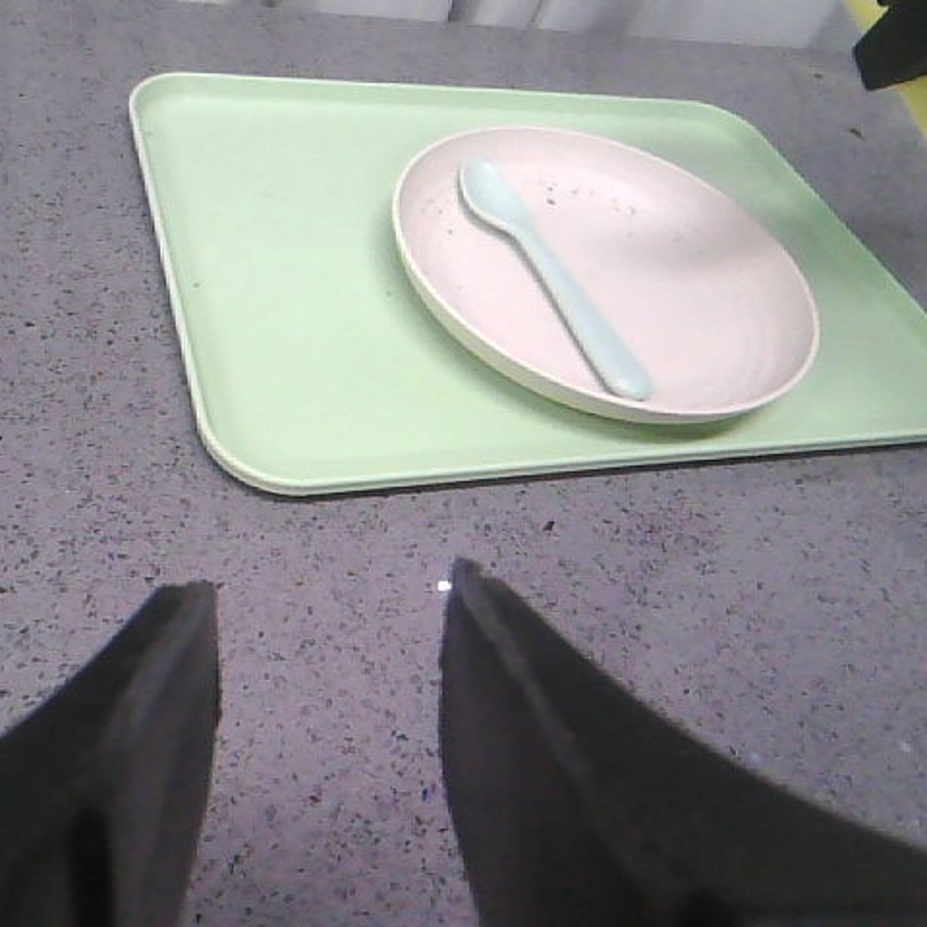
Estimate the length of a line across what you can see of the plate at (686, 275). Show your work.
Physical span ≈ 19.4 cm
Opposite edges: (399, 184), (807, 370)
Span in the image = √((807 − 399)² + (370 − 184)²) = 448 px
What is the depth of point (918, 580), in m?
0.38
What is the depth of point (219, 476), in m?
0.34
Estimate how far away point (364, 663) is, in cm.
30.2
